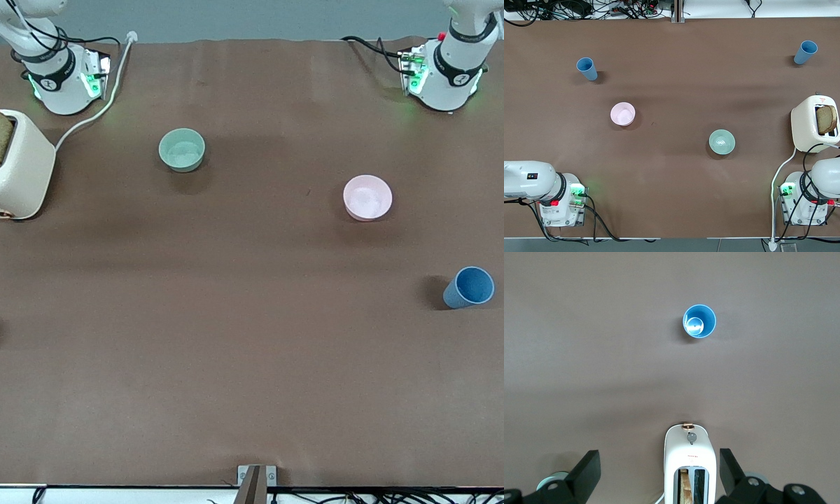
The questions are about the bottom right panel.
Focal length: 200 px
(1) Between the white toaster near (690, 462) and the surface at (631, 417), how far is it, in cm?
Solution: The direct distance between the surface at (631, 417) and the white toaster near (690, 462) works out to 24.3 cm.
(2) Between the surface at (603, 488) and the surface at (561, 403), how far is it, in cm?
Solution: The direct distance between the surface at (561, 403) and the surface at (603, 488) works out to 32.0 cm.
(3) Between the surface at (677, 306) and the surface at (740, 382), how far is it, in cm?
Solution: The direct distance between the surface at (740, 382) and the surface at (677, 306) works out to 30.2 cm.
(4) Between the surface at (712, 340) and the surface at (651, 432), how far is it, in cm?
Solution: The direct distance between the surface at (651, 432) and the surface at (712, 340) works out to 34.8 cm.
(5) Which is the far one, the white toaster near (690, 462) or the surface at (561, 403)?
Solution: Seen from the camera, of the white toaster near (690, 462) and the surface at (561, 403) the further one is the surface at (561, 403).
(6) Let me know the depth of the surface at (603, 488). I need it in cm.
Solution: The surface at (603, 488) lies at roughly 68.8 cm from the camera.
